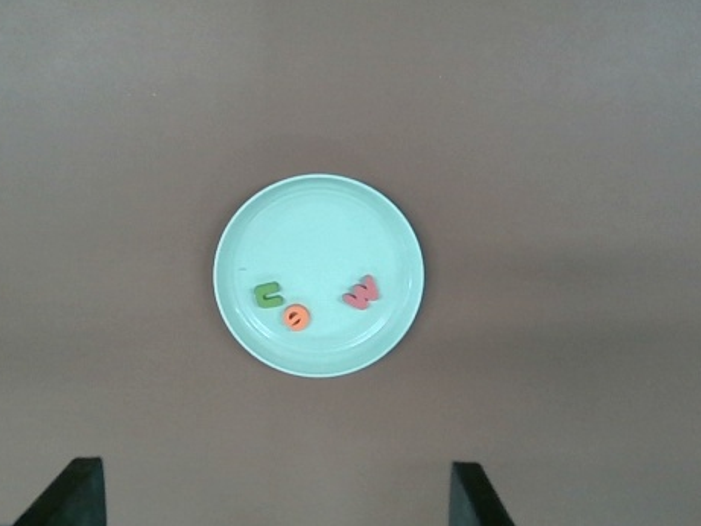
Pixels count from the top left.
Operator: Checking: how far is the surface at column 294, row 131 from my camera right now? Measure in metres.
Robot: 0.547 metres.
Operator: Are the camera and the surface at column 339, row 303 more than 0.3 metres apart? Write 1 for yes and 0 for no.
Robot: 1
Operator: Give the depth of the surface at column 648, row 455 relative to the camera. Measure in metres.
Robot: 0.642 metres.
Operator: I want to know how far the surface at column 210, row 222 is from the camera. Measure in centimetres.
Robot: 56.6 centimetres.
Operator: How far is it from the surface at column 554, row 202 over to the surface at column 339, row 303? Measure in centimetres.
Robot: 22.8 centimetres.
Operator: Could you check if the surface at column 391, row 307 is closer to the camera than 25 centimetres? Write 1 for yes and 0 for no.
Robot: 0
